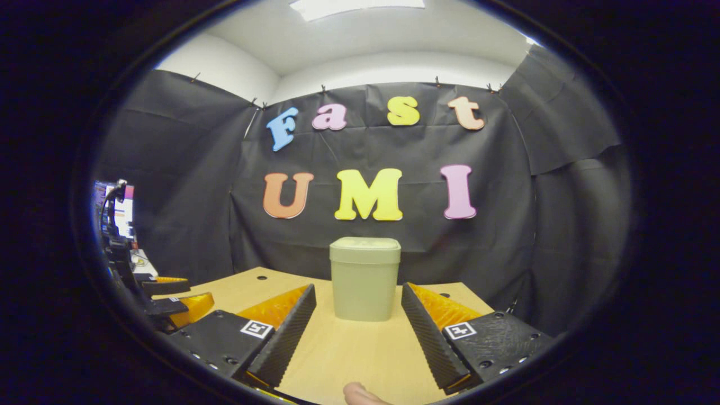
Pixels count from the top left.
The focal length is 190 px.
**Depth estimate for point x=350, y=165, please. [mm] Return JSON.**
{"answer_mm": 951}

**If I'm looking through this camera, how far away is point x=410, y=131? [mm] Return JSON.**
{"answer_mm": 886}

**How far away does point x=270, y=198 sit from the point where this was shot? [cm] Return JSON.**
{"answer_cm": 94.2}

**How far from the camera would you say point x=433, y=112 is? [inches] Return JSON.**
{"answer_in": 33.0}

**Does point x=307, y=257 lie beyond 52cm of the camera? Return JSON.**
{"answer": true}

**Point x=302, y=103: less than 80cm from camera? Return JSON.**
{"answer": false}

